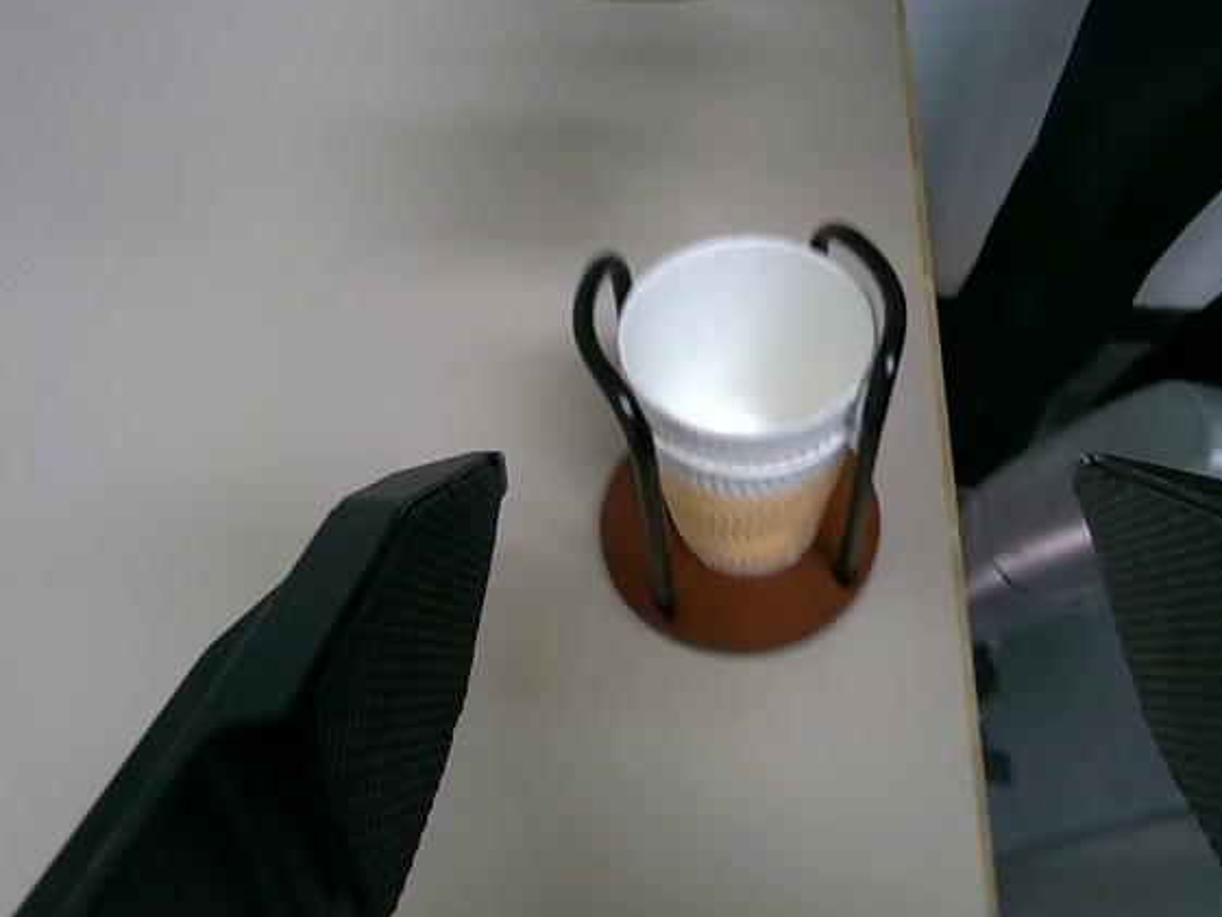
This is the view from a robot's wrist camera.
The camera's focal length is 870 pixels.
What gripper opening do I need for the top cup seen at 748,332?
0.067 m

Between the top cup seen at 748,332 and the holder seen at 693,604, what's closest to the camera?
the top cup

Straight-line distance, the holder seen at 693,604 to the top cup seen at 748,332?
0.108 m

